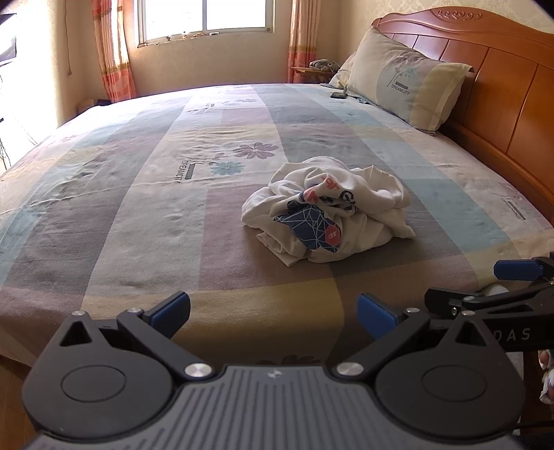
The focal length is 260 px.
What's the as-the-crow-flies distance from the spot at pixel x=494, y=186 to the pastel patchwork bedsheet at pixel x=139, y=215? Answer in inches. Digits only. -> 35.3
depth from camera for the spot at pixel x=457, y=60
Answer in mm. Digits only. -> 720
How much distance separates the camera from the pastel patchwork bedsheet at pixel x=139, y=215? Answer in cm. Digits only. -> 41.4
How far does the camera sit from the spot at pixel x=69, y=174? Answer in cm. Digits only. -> 55.1
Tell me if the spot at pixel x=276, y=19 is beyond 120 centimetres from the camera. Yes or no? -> yes
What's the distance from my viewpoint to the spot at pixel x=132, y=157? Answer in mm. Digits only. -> 600
